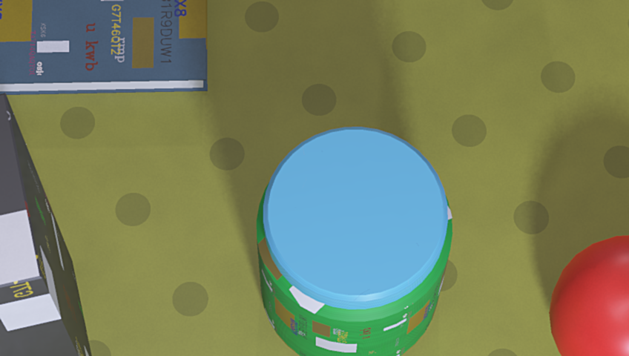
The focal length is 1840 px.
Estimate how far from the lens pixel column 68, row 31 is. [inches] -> The camera is 34.4 in from pixel column 68, row 31.
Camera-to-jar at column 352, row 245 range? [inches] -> Somewhere near 29.1 in.
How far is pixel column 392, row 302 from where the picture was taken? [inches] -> That's 29.4 in.
